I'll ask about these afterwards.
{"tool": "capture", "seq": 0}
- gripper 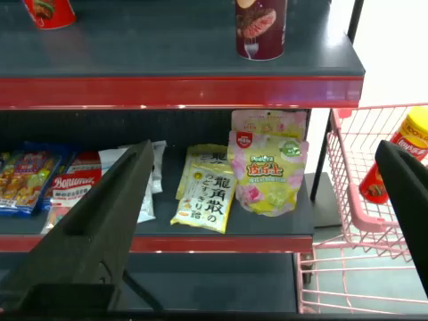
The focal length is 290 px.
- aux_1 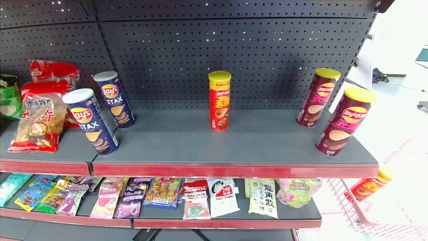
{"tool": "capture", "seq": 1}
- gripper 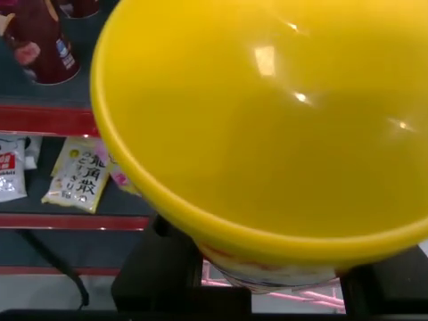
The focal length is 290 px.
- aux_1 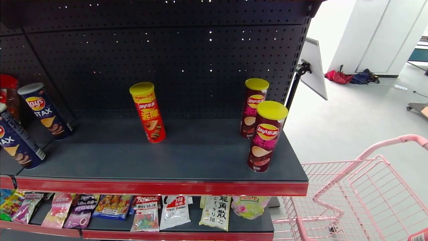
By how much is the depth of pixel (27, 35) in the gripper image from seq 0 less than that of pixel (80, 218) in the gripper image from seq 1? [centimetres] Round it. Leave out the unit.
23
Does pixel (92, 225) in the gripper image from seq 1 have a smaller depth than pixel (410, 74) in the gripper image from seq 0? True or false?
True.
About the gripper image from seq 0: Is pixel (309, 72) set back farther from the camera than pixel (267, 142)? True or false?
False.
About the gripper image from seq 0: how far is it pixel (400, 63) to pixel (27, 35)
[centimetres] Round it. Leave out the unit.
241
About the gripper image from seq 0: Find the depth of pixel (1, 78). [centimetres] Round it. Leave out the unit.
41
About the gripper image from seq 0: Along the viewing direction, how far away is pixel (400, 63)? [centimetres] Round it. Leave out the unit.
210
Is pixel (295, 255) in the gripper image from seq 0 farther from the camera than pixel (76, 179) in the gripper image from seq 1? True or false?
True.
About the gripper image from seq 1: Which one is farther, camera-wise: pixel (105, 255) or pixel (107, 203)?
pixel (105, 255)
